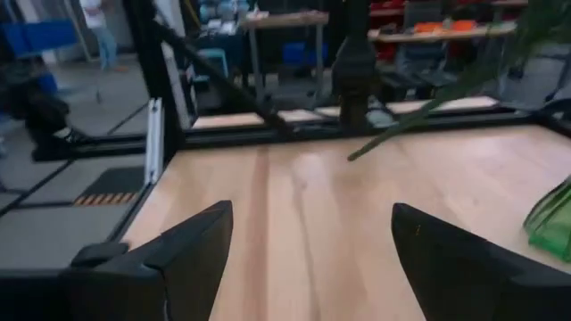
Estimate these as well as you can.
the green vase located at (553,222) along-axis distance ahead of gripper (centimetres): 16
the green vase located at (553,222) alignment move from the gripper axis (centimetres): 27 to the right and 11 down
